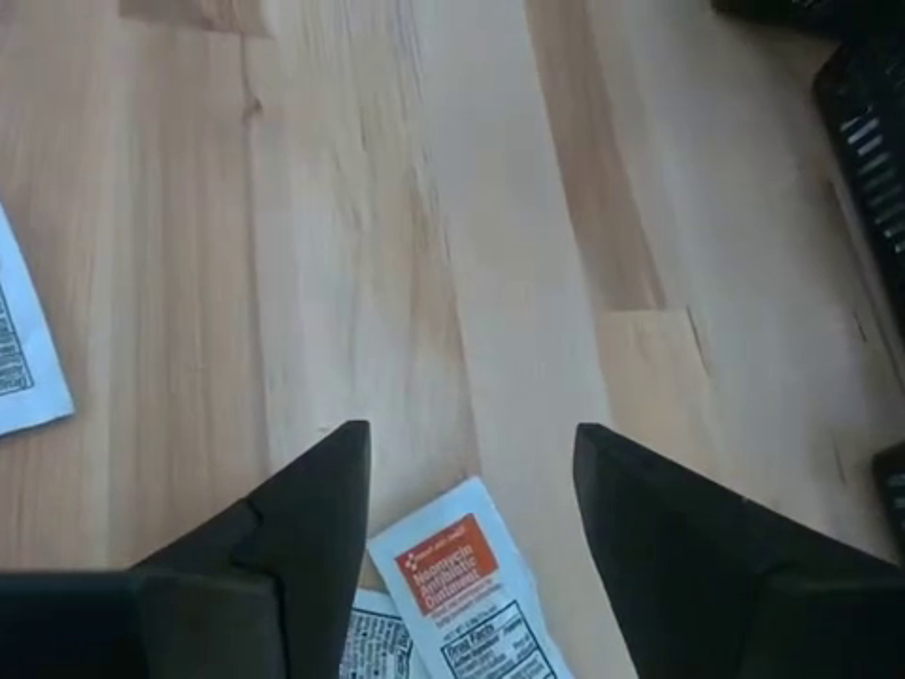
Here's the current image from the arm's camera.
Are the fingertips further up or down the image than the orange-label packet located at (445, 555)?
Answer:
up
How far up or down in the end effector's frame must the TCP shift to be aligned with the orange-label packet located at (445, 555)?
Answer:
down 4.3 cm
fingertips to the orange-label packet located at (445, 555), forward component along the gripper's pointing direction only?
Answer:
2.2 cm
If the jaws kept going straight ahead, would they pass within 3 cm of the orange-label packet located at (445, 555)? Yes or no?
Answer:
no
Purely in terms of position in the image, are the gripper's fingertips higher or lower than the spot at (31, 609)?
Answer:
higher
